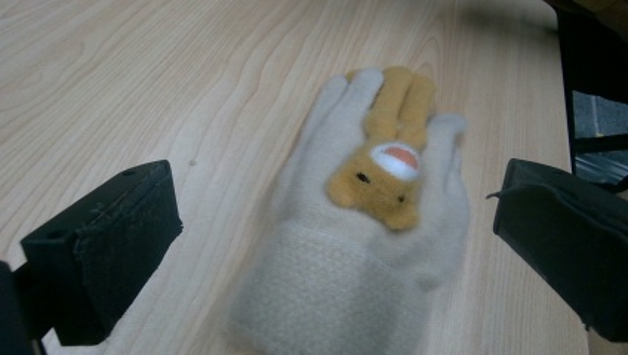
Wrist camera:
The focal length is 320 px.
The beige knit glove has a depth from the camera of 12.4 cm.
